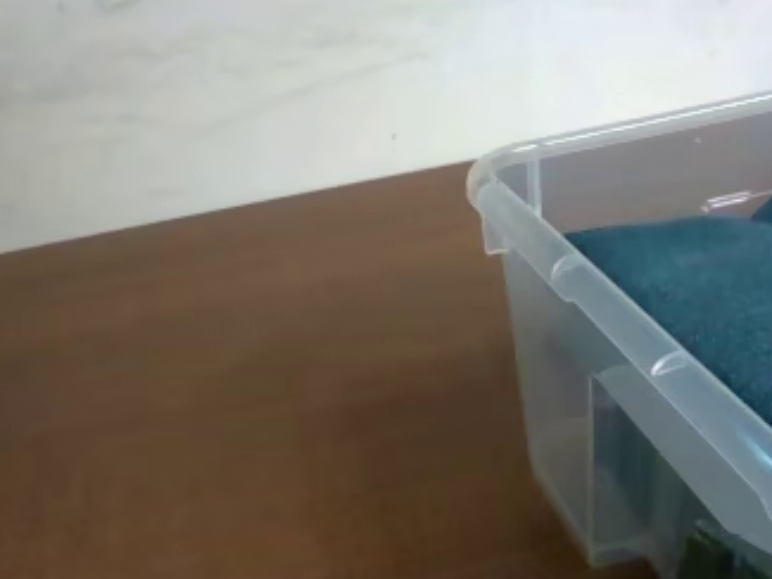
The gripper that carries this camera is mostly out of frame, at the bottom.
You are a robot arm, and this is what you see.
<question>Is the gripper more to the left than the container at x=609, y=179 is?
Options: Yes | No</question>
<answer>Yes</answer>
<question>Along the gripper's pointing direction, how far is the fingertip plane from the container?
Options: 25cm | 74cm | 15cm | 43cm</question>
<answer>25cm</answer>
